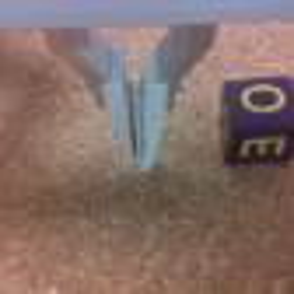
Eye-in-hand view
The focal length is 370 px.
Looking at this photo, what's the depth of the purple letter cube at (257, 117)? 18.4 cm
